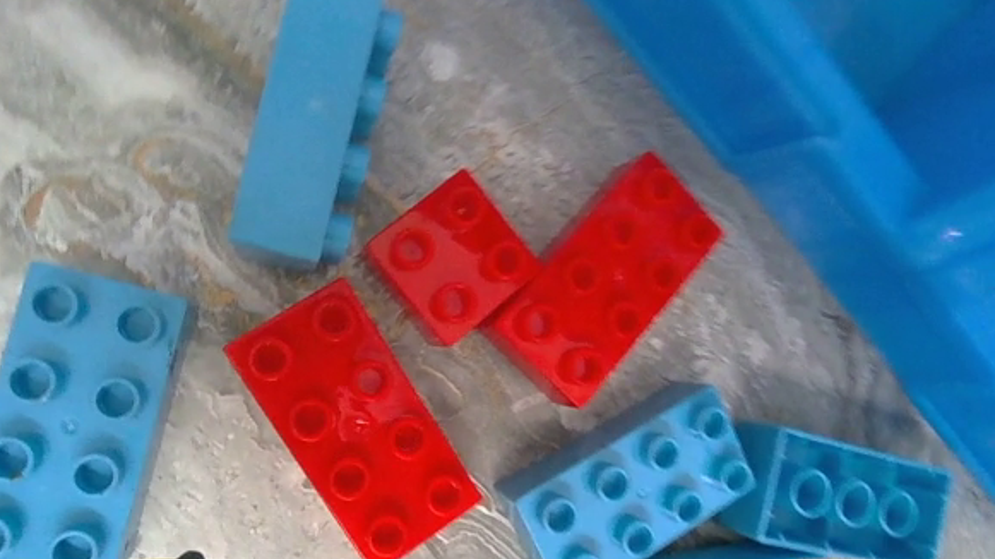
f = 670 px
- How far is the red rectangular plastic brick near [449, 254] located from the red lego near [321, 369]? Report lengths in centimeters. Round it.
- 4 cm
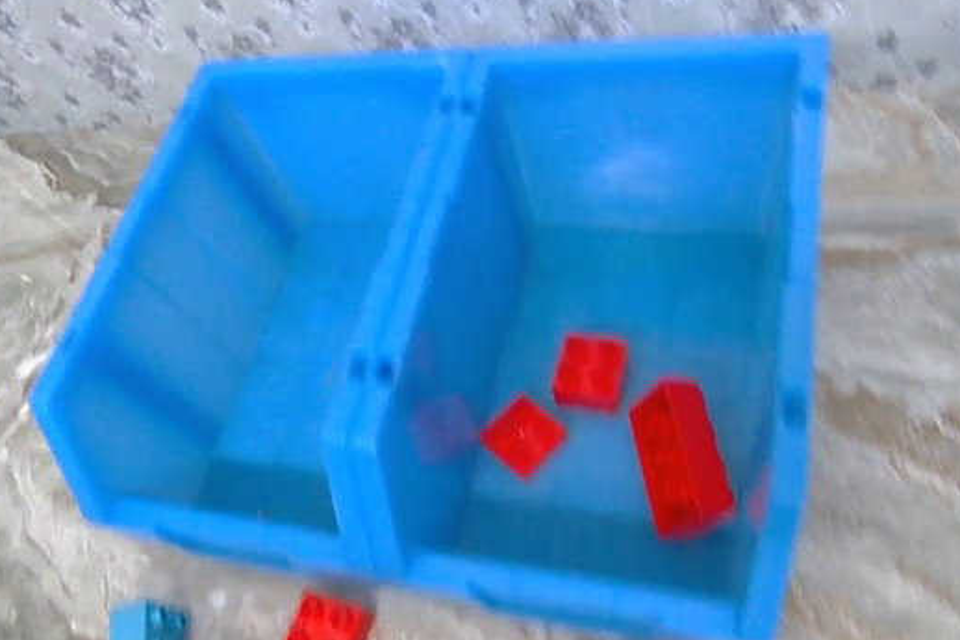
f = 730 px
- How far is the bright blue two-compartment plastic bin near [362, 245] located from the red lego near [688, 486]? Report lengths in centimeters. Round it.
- 25 cm
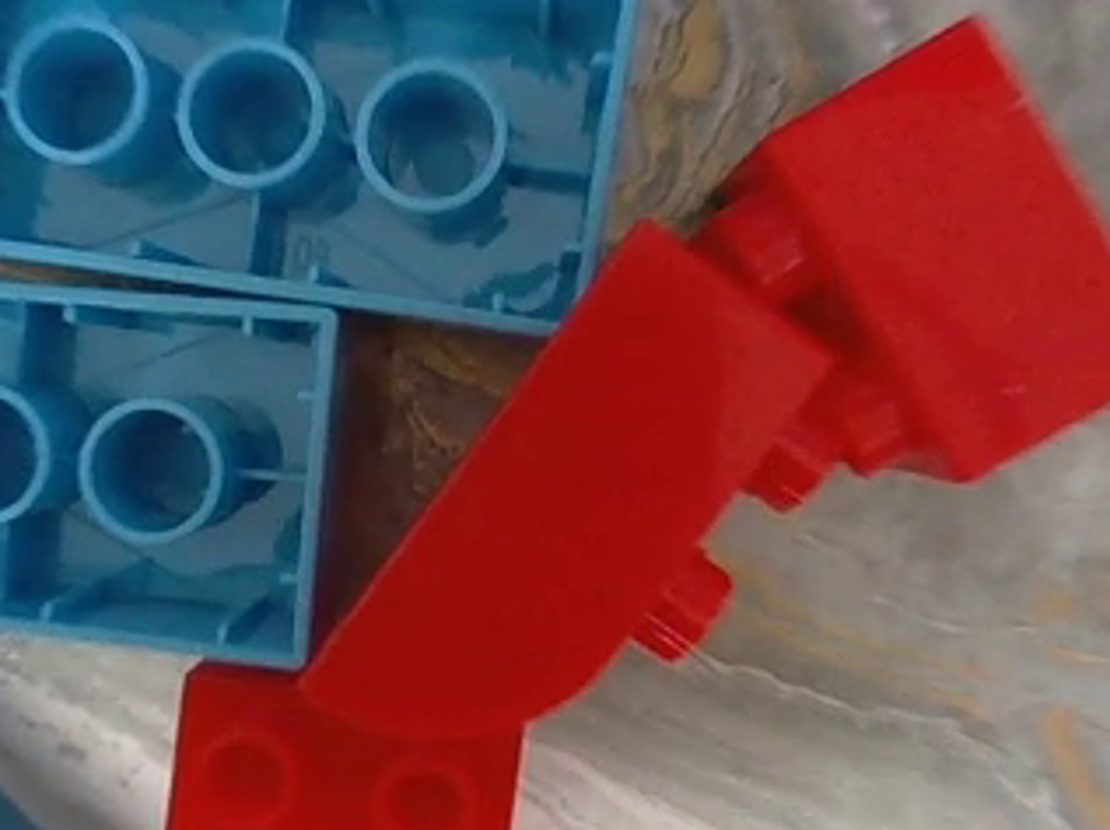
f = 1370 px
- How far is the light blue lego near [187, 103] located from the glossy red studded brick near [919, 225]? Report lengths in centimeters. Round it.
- 6 cm
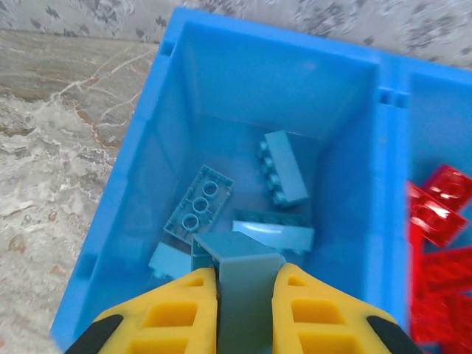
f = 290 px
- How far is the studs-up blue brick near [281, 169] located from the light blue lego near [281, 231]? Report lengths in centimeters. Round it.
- 5 cm
